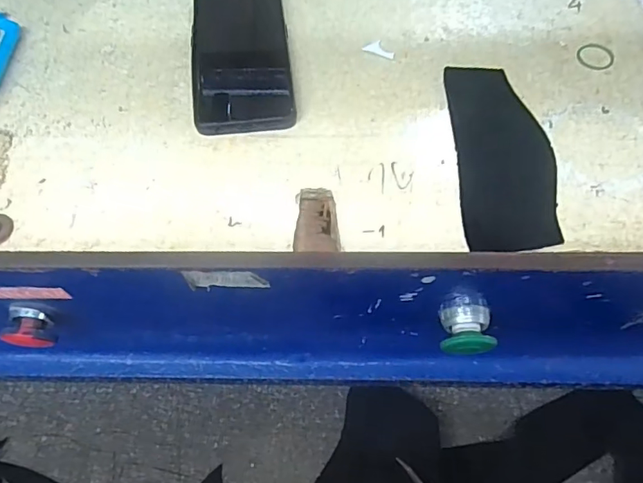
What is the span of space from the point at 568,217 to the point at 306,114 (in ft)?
0.643

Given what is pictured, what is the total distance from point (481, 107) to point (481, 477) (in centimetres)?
38.1

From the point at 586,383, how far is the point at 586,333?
4.9 centimetres

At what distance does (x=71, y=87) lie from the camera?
387mm

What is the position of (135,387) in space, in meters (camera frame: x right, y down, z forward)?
(-0.214, 0.168, 0.551)

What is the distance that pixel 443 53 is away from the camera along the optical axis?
412 mm

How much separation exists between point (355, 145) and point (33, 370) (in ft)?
1.220

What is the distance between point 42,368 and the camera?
45.8 centimetres

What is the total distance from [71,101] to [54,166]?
65mm

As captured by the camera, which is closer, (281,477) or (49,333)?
(49,333)

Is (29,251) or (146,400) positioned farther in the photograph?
(146,400)

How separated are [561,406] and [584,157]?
0.328 m

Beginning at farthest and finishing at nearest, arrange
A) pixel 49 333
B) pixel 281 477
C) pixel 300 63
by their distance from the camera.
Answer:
pixel 281 477
pixel 300 63
pixel 49 333

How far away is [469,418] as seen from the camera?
0.556 m

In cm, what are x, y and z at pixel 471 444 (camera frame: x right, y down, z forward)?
(16.2, 22.1, 54.3)

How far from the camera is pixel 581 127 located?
14.87 inches

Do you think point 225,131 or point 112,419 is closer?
point 225,131

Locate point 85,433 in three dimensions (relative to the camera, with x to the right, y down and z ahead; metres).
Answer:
(-0.261, 0.211, 0.524)

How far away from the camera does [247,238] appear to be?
325 millimetres

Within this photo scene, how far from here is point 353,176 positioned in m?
0.352

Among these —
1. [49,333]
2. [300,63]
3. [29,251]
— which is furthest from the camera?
[300,63]

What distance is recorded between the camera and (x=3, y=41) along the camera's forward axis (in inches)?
15.41

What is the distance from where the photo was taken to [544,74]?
403mm
